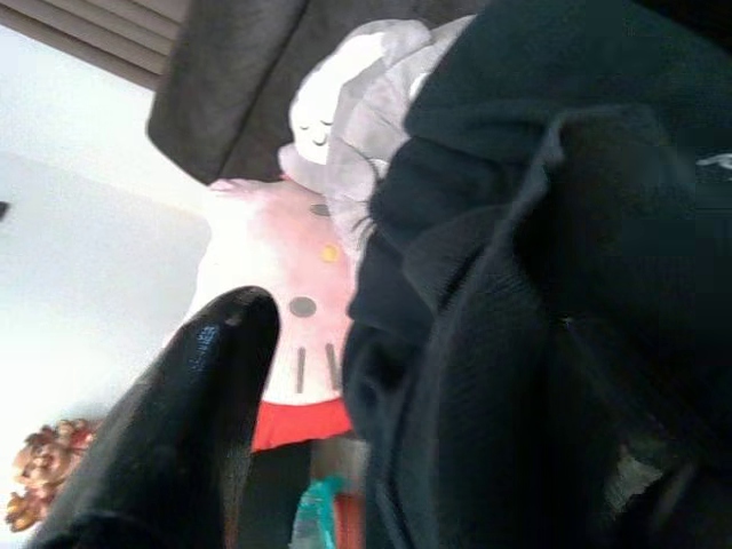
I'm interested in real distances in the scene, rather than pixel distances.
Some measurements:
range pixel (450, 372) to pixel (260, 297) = 41 millimetres
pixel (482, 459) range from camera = 79 millimetres
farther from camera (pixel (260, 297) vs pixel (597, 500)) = pixel (260, 297)
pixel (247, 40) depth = 861 millimetres
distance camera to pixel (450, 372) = 85 millimetres
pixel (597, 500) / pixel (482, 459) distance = 18 millimetres
